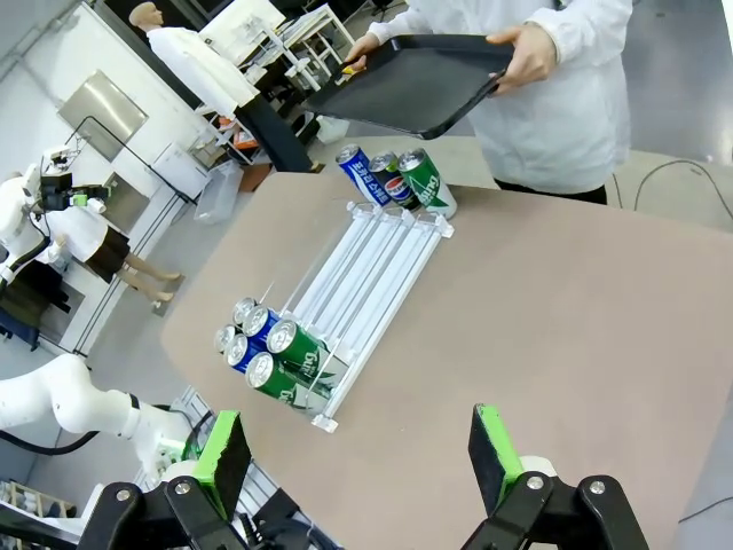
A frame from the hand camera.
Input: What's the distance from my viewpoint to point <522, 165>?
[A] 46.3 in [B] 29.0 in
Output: [B]
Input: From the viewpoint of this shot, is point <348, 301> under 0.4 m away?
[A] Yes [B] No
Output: [B]
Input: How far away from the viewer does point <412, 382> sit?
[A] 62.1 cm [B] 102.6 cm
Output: [A]
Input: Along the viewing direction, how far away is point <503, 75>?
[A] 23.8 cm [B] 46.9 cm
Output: [B]
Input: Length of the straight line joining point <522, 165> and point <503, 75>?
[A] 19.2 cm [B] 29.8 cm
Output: [B]
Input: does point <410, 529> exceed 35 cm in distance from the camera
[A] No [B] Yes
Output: [B]
